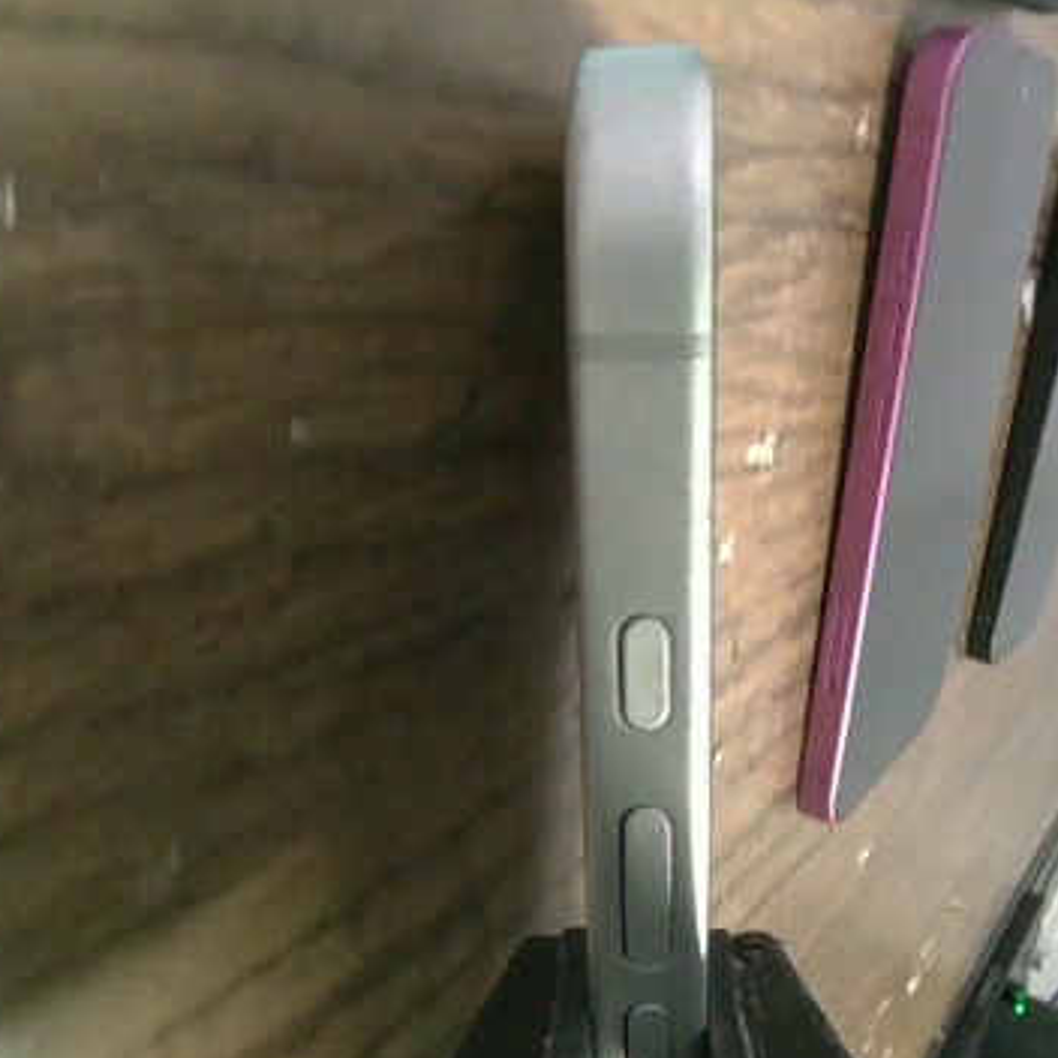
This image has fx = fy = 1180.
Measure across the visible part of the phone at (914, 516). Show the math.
Physical size ≈ 14.6 cm
Edge pixels: (871, 788), (991, 31)
Apparent size = √((991 − 871)² + (788 − 31)²) = 766 px
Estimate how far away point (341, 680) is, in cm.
10.5
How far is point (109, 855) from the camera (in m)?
0.087
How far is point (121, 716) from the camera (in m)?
0.085
